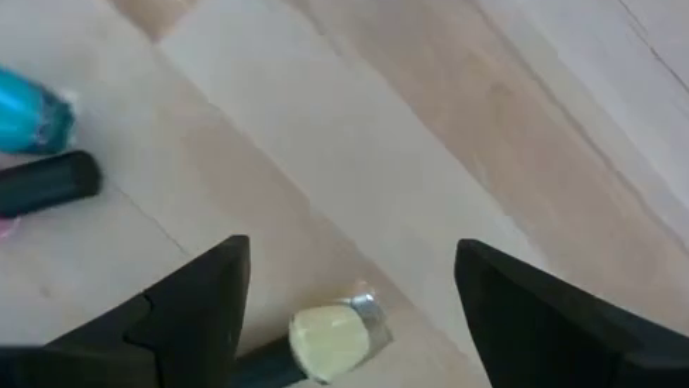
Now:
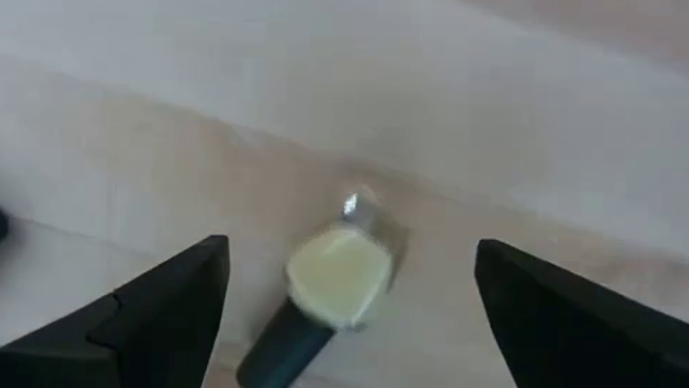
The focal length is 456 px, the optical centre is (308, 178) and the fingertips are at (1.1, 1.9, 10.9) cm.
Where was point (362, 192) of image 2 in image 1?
[367, 290]
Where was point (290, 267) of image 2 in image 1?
[300, 321]
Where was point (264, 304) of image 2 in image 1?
[259, 332]
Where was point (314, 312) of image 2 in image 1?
[300, 359]
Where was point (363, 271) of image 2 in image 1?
[348, 347]
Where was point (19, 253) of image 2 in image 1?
[93, 206]
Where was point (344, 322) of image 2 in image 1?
[315, 375]
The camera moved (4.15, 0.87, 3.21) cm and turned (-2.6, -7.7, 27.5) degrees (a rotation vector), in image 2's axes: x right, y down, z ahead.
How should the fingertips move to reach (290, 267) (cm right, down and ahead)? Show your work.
Match in image 1: (300, 321)
Lens distortion: small
With the camera's turn undone = (300, 321) rotated by (2.6, 7.7, -27.5) degrees = (422, 274)
Parallax in x = 422 - 290 = 132 px
Pixels from centre = 422 - 308 = 114 px
Depth = (focal length * move right - pixels from centre * move ahead) / parallax = (456 * 4.15 - 114 * 3.21) / 132 = (1892.4 - 365.94) / 132 = 1526.46 / 132 = 11.6 cm
Right of the camera = (x - centre x) * depth / focal length = (290 - 308) * 11.6 / 456 = -0.5 cm
Down from the camera = (y - centre y) * depth / focal length = (267 - 178) * 11.6 / 456 = 2.3 cm
Offset = (right, down, depth) - fingertips = (-0.5, 2.3, 11.6) - (1.1, 1.9, 10.9) = (-1.6, 0.4, 0.7) cm
Between the fingers? yes
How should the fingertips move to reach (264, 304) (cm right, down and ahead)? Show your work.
Match in image 1: (259, 332)
Lens distortion: small
With the camera's turn undone = (259, 332) rotated by (2.6, 7.7, -27.5) degrees = (389, 302)
Parallax in x = 389 - 264 = 125 px
Pixels from centre = 389 - 308 = 81 px
Depth = (focal length * move right - pixels from centre * move ahead) / parallax = (456 * 4.15 - 81 * 3.21) / 125 = (1892.4 - 260.01) / 125 = 1632.39 / 125 = 13.1 cm
Right of the camera = (x - centre x) * depth / focal length = (264 - 308) * 13.1 / 456 = -1.3 cm
Down from the camera = (y - centre y) * depth / focal length = (304 - 178) * 13.1 / 456 = 3.6 cm
Offset = (right, down, depth) - fingertips = (-1.3, 3.6, 13.1) - (1.1, 1.9, 10.9) = (-2.4, 1.7, 2.2) cm
Between the fingers? no
